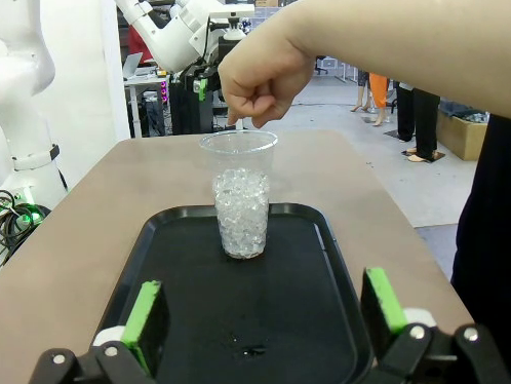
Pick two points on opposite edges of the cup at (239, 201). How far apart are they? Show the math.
True size ~ 15.2 cm
Endpoints: (239, 130), (239, 258)
Apparent size = 258 - 130 = 128 px
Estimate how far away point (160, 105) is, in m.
3.503
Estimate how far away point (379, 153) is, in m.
3.264
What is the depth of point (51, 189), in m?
0.832
